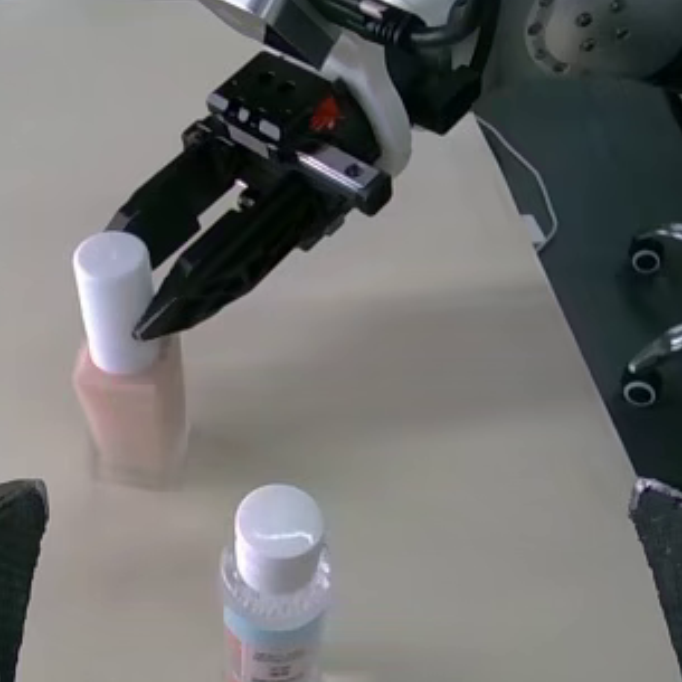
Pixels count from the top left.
The maximum extent of the white cap at 112,262 is roughly 4.6 centimetres.
The breadth of the white cap at 112,262 is about 2.3 centimetres.
